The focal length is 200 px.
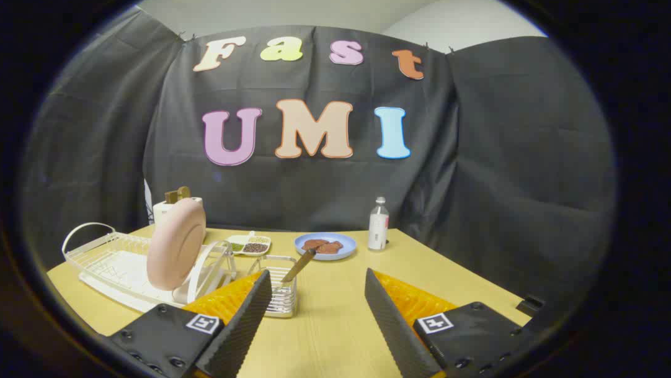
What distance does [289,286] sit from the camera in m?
0.285

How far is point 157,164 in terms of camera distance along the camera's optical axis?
0.749 metres

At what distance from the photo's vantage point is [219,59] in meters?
0.762

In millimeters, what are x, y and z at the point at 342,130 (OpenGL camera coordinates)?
(34, 326, -953)

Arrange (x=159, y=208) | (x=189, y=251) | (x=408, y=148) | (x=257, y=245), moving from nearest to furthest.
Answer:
(x=189, y=251)
(x=159, y=208)
(x=257, y=245)
(x=408, y=148)

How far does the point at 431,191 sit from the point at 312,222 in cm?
67.3

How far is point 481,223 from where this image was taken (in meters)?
0.839

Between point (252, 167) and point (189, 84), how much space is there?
69.3 centimetres

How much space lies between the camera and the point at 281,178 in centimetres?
91.6

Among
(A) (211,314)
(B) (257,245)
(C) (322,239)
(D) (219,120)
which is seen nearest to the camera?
(A) (211,314)

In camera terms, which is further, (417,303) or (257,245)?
(257,245)

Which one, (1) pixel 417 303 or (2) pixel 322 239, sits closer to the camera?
(1) pixel 417 303

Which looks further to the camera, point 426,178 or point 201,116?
point 426,178

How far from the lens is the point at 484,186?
2.786 ft

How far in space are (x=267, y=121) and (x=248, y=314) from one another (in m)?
0.944

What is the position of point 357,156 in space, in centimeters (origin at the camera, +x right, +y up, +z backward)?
(10.9, 18.6, -98.6)

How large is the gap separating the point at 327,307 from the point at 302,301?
53 mm

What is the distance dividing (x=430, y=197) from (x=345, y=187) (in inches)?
18.89

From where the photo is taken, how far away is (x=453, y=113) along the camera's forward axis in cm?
102.3

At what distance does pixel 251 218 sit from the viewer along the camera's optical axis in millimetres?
903

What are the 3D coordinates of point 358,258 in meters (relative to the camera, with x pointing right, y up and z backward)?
(0.070, -0.240, -0.578)

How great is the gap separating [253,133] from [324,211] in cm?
54.6

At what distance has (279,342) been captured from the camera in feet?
0.671
